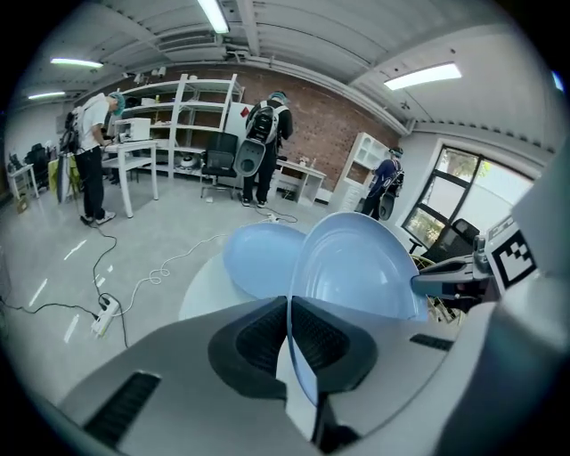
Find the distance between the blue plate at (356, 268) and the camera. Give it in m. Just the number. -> 0.15
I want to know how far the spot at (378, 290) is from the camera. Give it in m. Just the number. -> 0.14
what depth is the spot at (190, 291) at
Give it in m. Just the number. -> 0.19
